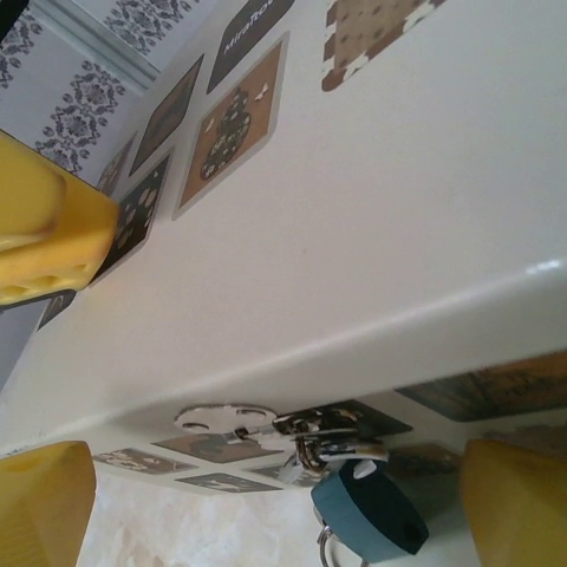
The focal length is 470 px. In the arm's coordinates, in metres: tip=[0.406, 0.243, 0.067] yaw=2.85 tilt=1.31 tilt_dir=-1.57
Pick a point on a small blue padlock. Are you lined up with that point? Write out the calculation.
Small blue padlock: pixel (367, 510)
Where the gripper would land if lowered straight down: (278, 464)
Gap right in the picture ≈ -0.002 m
Gap up in the picture ≈ -0.003 m
Picture right, in the arm's axes = (cos(yaw), sin(yaw)) = (cos(2.85), sin(2.85)) = (-0.958, 0.287)
Picture up, in the arm's axes = (-sin(yaw), cos(yaw)) = (-0.287, -0.958)
Move = gap right · picture right + gap up · picture up = -0.002 · (-0.958, 0.287) + (-0.003) · (-0.287, -0.958) = (0.003, 0.002) m
Target = tip + move = (0.406, 0.243) + (0.003, 0.002) = (0.409, 0.245) m
Distance to move = √(0.003² + 0.002²) = 0.004 m
Lined up (within 0.02 m)? 0.004 < 0.02, so yes
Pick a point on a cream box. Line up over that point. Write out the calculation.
Cream box: pixel (393, 201)
Where the gripper would land if lowered straight down: (278, 464)
Gap right in the picture ≈ 0.051 m
Gap up in the picture ≈ 0.010 m
Picture right, in the arm's axes = (cos(yaw), sin(yaw)) = (cos(2.85), sin(2.85)) = (-0.958, 0.287)
Picture up, in the arm's axes = (-sin(yaw), cos(yaw)) = (-0.287, -0.958)
Move = gap right · picture right + gap up · picture up = 0.051 · (-0.958, 0.287) + 0.010 · (-0.287, -0.958) = (-0.052, 0.005) m
Target = tip + move = (0.406, 0.243) + (-0.052, 0.005) = (0.354, 0.248) m
Distance to move = √((-0.052)² + 0.005²) = 0.052 m
Lined up already (within 0.02 m)? 0.052 ≥ 0.02, so no
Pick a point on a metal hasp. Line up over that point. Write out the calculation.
Metal hasp: pixel (305, 428)
Where the gripper would land if lowered straight down: (278, 464)
Gap right in the picture ≈ 0.013 m
Gap up in the picture ≈ 0.002 m
Picture right, in the arm's axes = (cos(yaw), sin(yaw)) = (cos(2.85), sin(2.85)) = (-0.958, 0.287)
Picture up, in the arm's axes = (-sin(yaw), cos(yaw)) = (-0.287, -0.958)
Move = gap right · picture right + gap up · picture up = 0.013 · (-0.958, 0.287) + 0.002 · (-0.287, -0.958) = (-0.013, 0.002) m
Target = tip + move = (0.406, 0.243) + (-0.013, 0.002) = (0.393, 0.245) m
Distance to move = √((-0.013)² + 0.002²) = 0.013 m
Lined up already (within 0.02 m)? 0.013 < 0.02, so yes
